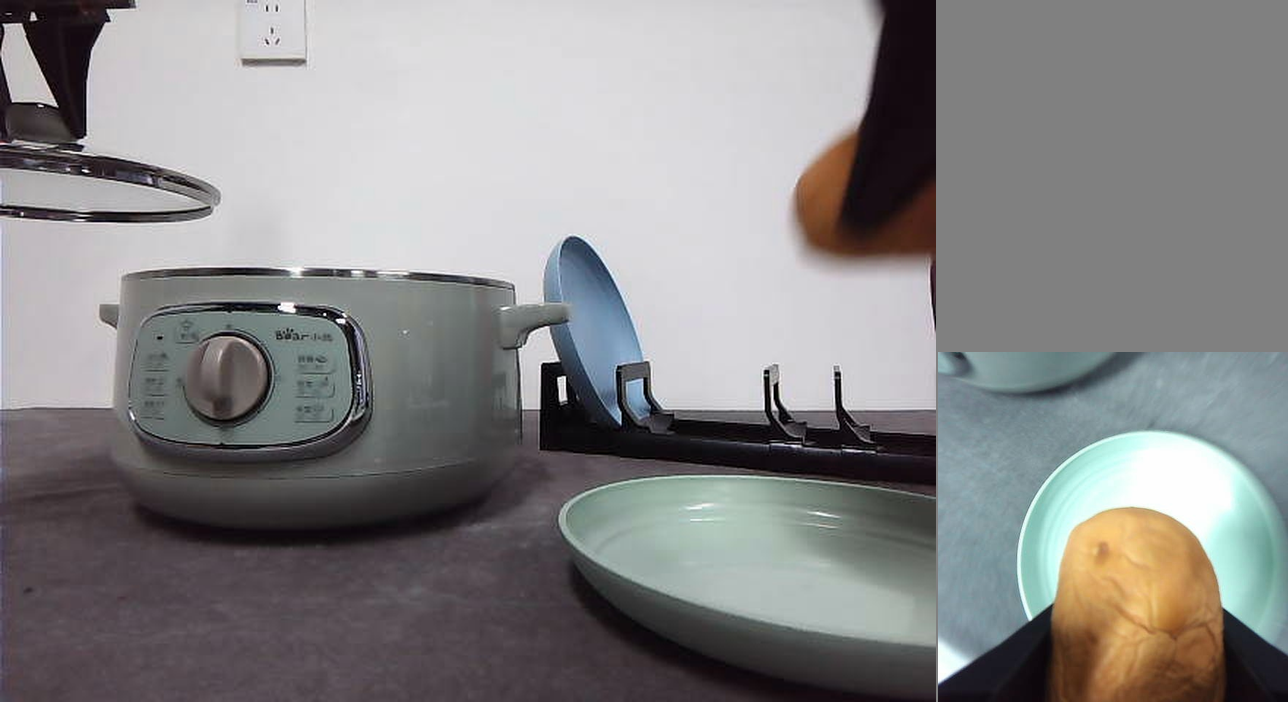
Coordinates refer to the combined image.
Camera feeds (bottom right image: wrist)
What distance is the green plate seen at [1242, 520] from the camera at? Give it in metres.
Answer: Depth: 0.252 metres.
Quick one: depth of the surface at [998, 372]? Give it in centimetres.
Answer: Maybe 25.9 centimetres.
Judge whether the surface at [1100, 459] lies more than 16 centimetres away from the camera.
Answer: Yes.
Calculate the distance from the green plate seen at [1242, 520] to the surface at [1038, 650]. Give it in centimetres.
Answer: ~20.5 centimetres
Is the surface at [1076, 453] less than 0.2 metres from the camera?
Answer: No.
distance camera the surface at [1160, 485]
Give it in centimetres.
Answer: Depth: 26.9 centimetres.
